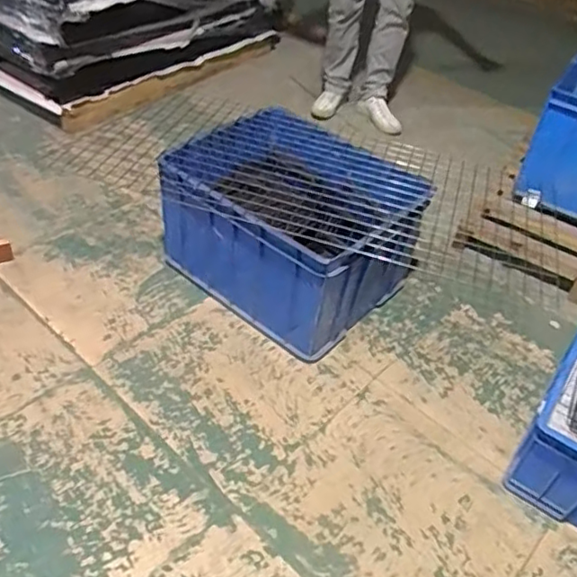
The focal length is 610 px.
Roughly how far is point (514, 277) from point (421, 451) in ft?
2.283

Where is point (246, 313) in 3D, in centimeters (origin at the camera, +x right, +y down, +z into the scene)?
(-11.3, 6.7, 164.4)

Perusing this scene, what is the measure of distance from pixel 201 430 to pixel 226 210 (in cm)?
50.7

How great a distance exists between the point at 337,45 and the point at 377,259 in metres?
1.269

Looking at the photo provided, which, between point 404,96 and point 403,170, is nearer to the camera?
point 403,170

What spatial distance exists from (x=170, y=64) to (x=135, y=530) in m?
1.898

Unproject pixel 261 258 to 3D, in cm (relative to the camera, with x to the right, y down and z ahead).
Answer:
(-6.7, -7.3, 147.3)

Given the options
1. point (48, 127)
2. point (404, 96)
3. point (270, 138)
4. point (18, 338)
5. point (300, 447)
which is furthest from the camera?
point (404, 96)

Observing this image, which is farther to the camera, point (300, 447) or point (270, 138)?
point (270, 138)

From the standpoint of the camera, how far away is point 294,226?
143.1cm

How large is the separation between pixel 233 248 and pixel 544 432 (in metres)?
0.818

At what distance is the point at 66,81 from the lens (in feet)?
7.372

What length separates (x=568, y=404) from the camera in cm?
151.8

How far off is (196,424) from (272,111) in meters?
0.903

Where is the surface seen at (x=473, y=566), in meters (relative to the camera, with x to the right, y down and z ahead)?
(0.366, 0.551, 1.199)

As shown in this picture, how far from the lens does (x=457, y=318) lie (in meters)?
1.714

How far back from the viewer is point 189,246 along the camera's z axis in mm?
1625

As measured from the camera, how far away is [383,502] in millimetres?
1281

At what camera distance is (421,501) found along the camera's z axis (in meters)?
1.291

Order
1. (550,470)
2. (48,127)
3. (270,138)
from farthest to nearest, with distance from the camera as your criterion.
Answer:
(48,127) → (270,138) → (550,470)

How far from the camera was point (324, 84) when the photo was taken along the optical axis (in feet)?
8.209

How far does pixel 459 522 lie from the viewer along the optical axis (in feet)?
4.155

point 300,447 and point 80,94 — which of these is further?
point 80,94
